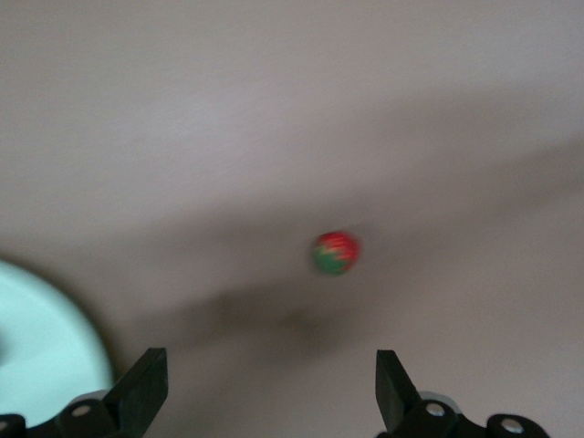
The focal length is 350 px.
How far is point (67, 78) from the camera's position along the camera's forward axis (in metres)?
0.224

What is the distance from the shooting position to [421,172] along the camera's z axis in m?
0.276

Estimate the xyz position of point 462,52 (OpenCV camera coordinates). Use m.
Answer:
(0.129, -0.131, 0.270)

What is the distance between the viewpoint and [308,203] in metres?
0.264

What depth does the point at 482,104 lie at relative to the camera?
279 millimetres

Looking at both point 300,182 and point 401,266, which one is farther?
point 401,266

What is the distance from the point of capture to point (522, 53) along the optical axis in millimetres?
279

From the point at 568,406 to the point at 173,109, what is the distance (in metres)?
0.436

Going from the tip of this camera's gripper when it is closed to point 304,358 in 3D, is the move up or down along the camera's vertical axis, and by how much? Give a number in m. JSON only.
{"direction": "down", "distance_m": 0.045}

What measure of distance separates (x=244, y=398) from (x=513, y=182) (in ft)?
0.919

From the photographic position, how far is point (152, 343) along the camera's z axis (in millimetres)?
255

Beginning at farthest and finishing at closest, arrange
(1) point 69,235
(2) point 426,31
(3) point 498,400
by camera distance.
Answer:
1. (3) point 498,400
2. (2) point 426,31
3. (1) point 69,235

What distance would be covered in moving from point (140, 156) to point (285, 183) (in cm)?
10.1

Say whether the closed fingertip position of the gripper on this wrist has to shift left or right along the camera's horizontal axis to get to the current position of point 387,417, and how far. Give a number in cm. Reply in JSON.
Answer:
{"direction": "right", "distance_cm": 4.5}

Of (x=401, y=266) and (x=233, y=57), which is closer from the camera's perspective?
(x=233, y=57)

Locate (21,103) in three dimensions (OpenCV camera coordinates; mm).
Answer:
(-173, -76, 222)

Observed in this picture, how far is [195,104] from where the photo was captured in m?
0.240

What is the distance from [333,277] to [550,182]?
206 mm

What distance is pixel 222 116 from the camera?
24.4 cm

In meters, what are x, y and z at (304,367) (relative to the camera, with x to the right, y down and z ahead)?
(0.008, 0.114, 0.280)

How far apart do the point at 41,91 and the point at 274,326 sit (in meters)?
0.223

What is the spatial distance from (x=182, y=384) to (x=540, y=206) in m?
0.326

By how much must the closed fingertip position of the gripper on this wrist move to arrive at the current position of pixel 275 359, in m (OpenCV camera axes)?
(-0.005, 0.044, 0.110)

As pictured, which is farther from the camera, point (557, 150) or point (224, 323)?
point (557, 150)

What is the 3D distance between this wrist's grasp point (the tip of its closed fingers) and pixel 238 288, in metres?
0.104

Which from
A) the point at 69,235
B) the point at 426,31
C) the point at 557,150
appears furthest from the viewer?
the point at 557,150

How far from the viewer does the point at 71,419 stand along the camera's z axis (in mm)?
99
